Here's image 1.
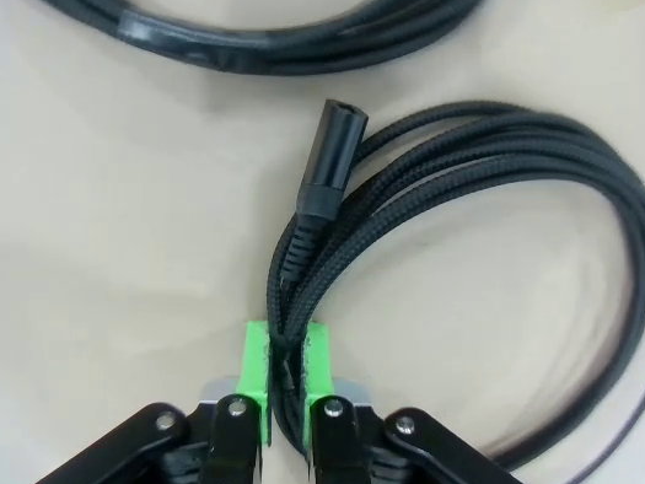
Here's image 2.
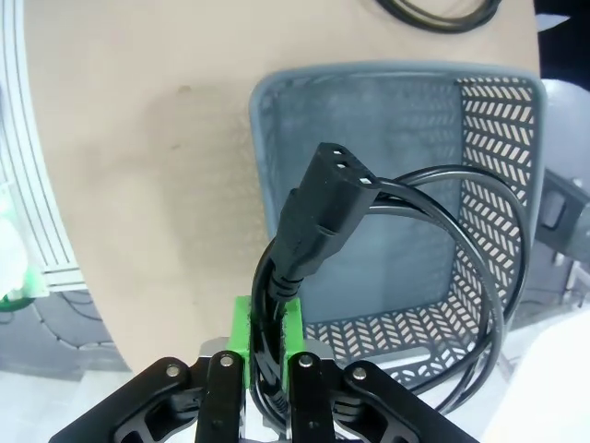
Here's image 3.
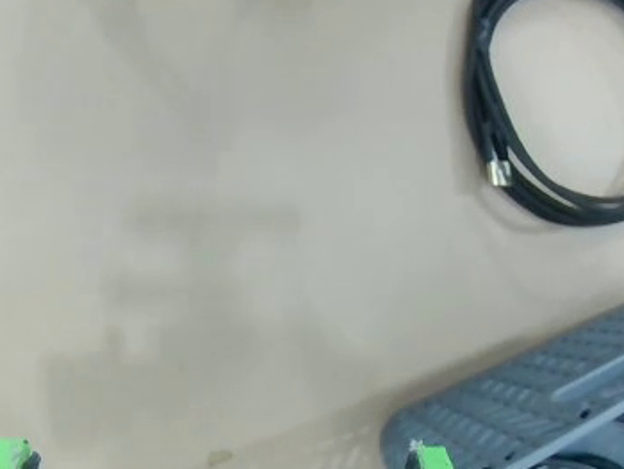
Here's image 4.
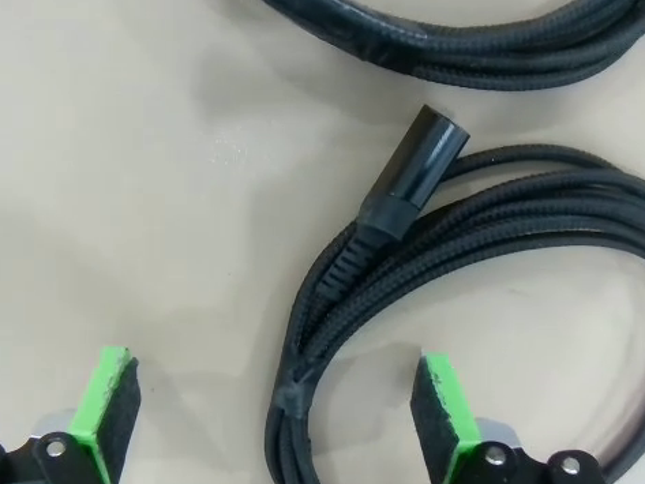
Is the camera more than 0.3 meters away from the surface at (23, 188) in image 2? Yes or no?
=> yes
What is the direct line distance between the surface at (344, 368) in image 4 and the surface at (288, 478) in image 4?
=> The surface at (344, 368) in image 4 and the surface at (288, 478) in image 4 sit about 0.040 meters from each other.
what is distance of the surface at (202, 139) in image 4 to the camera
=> From where the picture was taken, the surface at (202, 139) in image 4 is about 0.124 meters away.
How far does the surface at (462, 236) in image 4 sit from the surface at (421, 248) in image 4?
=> Straight-line distance, the surface at (421, 248) in image 4 to the surface at (462, 236) in image 4: 0.011 meters.
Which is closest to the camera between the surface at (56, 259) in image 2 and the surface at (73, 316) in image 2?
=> The nearer to the camera, of the surface at (56, 259) in image 2 and the surface at (73, 316) in image 2, is the surface at (56, 259) in image 2.
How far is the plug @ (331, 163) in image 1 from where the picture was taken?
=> The photo places the plug @ (331, 163) in image 1 at a depth of 0.118 meters.
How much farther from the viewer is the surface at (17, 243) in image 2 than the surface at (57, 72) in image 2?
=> The surface at (17, 243) in image 2 is farther from the camera than the surface at (57, 72) in image 2 by 0.200 meters.
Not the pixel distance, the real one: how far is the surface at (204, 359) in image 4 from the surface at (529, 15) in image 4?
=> The Euclidean distance from the surface at (204, 359) in image 4 to the surface at (529, 15) in image 4 measures 0.136 meters.
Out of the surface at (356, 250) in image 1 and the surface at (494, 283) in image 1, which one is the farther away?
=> Between the surface at (356, 250) in image 1 and the surface at (494, 283) in image 1, the object deeper in the scene is the surface at (494, 283) in image 1.
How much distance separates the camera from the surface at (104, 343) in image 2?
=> The camera's distance to the surface at (104, 343) in image 2 comes out to 1.554 meters.
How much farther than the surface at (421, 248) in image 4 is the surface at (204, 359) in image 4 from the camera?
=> The surface at (204, 359) in image 4 is more remote from the camera than the surface at (421, 248) in image 4 by 0.021 meters.
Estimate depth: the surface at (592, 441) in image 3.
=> The camera is separated from the surface at (592, 441) in image 3 by 0.345 meters.
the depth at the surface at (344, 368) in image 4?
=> The depth at the surface at (344, 368) in image 4 is 0.148 meters.
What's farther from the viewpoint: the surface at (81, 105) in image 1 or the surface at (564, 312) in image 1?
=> In terms of distance to the camera, between the surface at (81, 105) in image 1 and the surface at (564, 312) in image 1 the larger belongs to the surface at (564, 312) in image 1.
